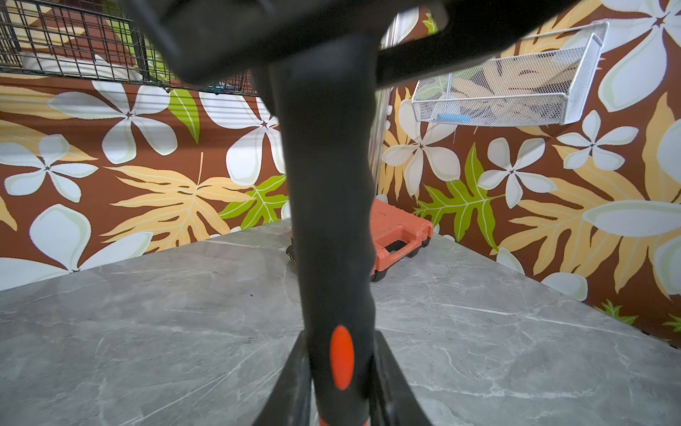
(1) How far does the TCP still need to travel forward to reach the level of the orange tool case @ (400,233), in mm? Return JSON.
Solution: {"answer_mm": 367}
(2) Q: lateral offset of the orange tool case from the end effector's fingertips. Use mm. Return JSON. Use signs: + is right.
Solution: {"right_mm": 131}
